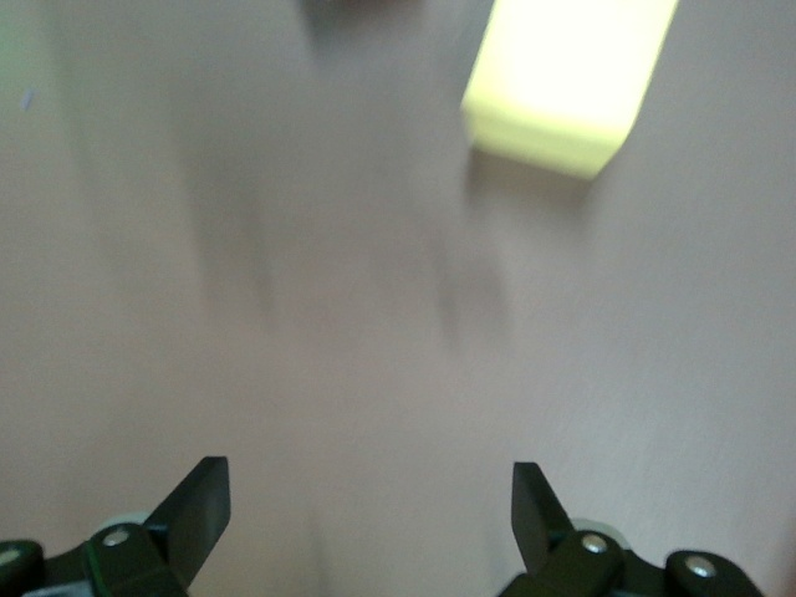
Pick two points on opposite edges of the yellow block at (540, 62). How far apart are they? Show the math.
Actual size ≈ 6.3 cm
Edges: (482, 44), (643, 95)
Apparent size = √((643 − 482)² + (95 − 44)²) = 169 px
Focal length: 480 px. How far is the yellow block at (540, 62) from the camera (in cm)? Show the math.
Depth = focal length × actual size / apparent size = 480 × 6.3 / 169 = 17.9 cm
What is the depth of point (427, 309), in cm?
25.1
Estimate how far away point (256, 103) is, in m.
0.263
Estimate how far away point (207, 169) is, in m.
0.270
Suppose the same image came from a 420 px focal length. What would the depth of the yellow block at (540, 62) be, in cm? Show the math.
Depth = focal length × actual size / apparent size = 420 × 6.3 / 169 = 15.7 cm
